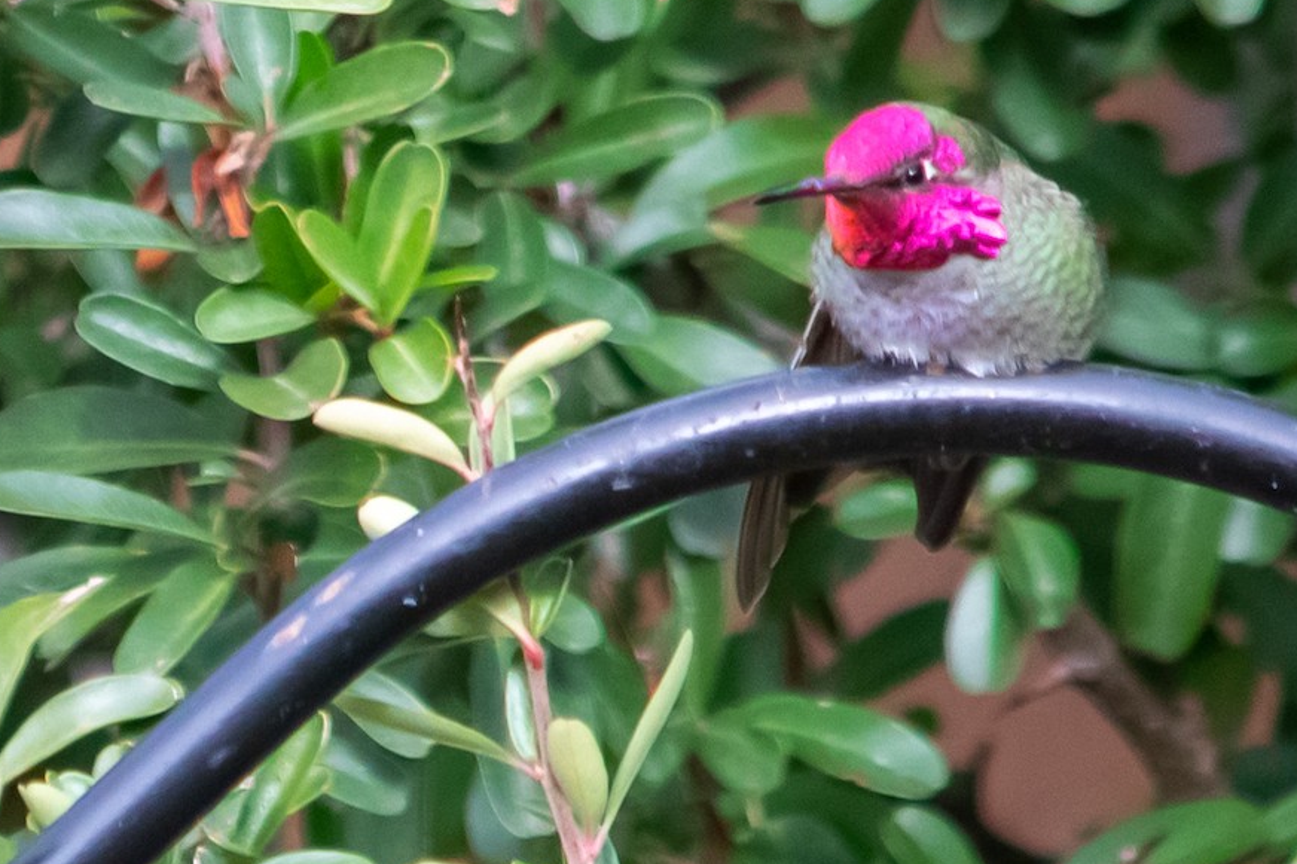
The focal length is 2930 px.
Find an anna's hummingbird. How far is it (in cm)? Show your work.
Location: (930, 286)
Edges: (748, 607), (995, 139)
Apparent size = sqrt((995 - 748)^2 + (607 - 139)^2) = 529 px
True size ≈ 7.4 cm
Distance = focal length * true size / apparent size = 2930 * 7.4 / 529 = 41.0 cm
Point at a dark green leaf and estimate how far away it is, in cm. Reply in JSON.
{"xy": [55, 223], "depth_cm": 37.1}
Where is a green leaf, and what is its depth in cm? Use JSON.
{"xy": [97, 432], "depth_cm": 39.3}
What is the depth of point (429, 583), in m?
0.329
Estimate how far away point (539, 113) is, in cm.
42.9
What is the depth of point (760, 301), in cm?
48.1
